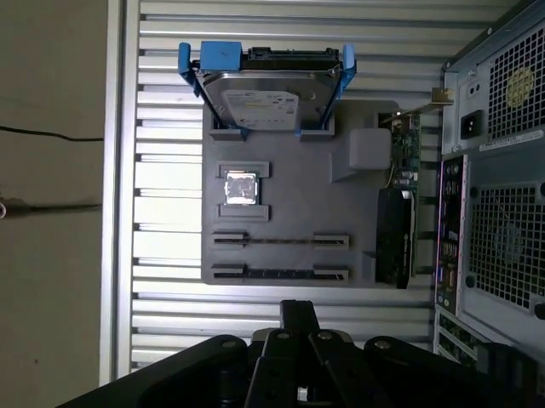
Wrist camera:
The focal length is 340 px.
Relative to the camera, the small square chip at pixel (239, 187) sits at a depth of thirty-six centimetres.
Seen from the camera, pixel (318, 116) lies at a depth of thirty-one centimetres.
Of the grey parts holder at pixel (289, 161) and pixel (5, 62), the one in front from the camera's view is the grey parts holder at pixel (289, 161).
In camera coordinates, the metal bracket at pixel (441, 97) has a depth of twenty-five centimetres.
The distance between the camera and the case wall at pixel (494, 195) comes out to twenty-eight centimetres.
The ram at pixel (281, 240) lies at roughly thirty-seven centimetres from the camera.
